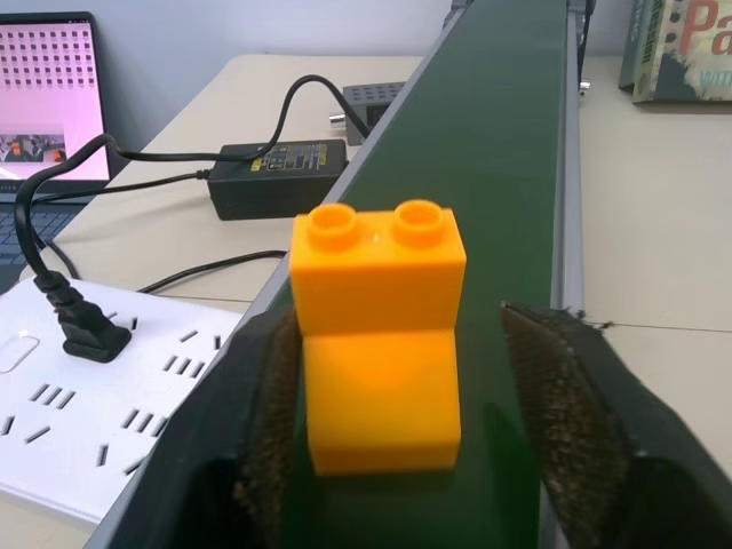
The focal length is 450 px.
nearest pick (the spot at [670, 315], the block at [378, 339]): the block at [378, 339]
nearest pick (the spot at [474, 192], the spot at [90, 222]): the spot at [474, 192]
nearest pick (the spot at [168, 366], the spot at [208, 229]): the spot at [168, 366]
